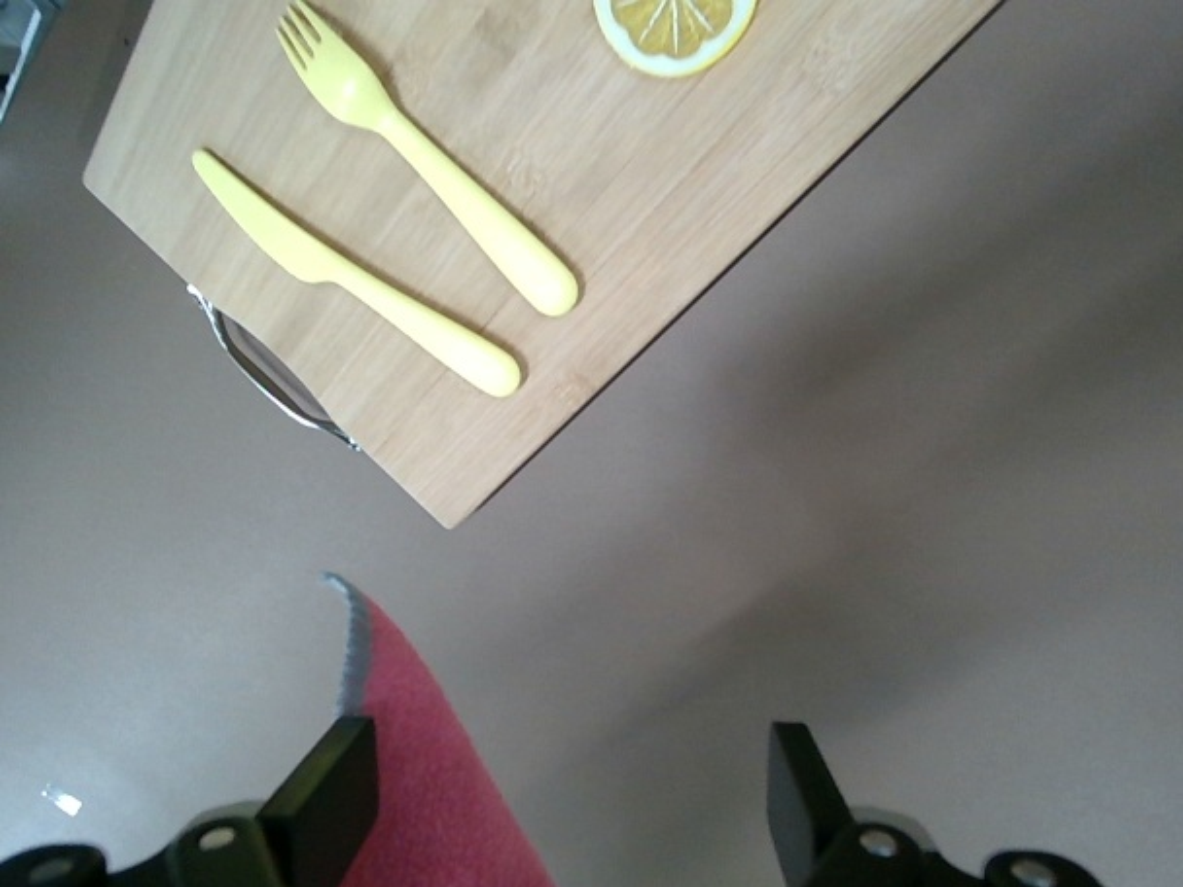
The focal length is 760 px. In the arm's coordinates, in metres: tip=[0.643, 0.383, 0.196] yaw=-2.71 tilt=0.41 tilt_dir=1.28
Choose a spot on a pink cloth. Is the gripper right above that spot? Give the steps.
Pink cloth: at (448, 864)
Going straight down, the gripper lands at: (717, 432)
Error right in the image ≈ -0.015 m
Error up in the image ≈ -0.004 m
Image right, in the arm's axes = (cos(yaw), sin(yaw)) = (cos(-2.71), sin(-2.71)) = (-0.908, -0.418)
Image up, in the arm's axes = (-sin(yaw), cos(yaw)) = (0.418, -0.908)
Move = error right × image right + error up × image up = -0.015 × (-0.908, -0.418) + (-0.004) × (0.418, -0.908) = (0.012, 0.010) m
Target = tip + move = (0.643, 0.383) + (0.012, 0.010) = (0.655, 0.393) m
Distance to move = √(0.012² + 0.010²) = 0.016 m
Lined up (within 0.02 m)? 0.016 < 0.02, so yes
